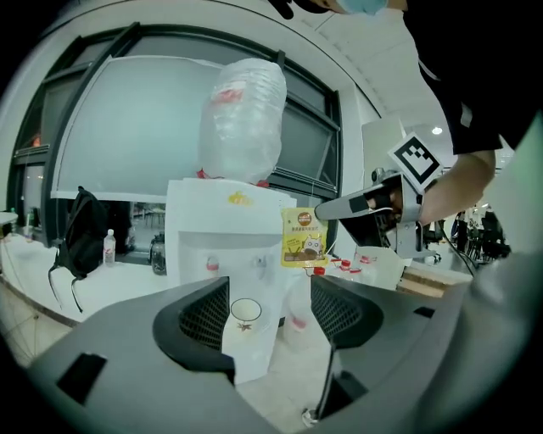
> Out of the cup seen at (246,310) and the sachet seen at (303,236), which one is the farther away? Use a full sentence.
Comparing the sachet seen at (303,236) and the cup seen at (246,310), the more distant object is the cup.
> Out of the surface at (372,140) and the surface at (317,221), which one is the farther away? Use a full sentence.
Comparing the surface at (317,221) and the surface at (372,140), the more distant object is the surface at (372,140).
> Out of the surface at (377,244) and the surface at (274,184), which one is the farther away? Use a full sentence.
Comparing the surface at (274,184) and the surface at (377,244), the more distant object is the surface at (274,184).
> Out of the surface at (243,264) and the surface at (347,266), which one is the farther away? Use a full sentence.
Comparing the surface at (347,266) and the surface at (243,264), the more distant object is the surface at (347,266).
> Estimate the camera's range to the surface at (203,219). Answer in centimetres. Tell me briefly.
The surface at (203,219) is at a depth of 24 centimeters.
